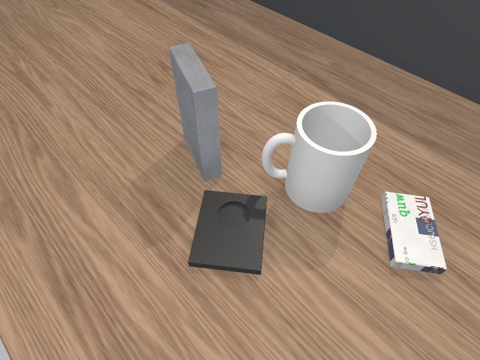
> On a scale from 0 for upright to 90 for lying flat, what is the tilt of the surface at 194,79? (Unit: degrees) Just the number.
90
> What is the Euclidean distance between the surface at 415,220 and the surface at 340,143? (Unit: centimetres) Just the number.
11
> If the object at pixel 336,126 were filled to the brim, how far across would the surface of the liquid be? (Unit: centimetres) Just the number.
6
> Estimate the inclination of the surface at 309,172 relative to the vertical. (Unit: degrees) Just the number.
0
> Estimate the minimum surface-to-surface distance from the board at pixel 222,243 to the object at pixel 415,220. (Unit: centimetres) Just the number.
12
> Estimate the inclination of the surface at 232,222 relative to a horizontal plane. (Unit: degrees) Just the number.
0
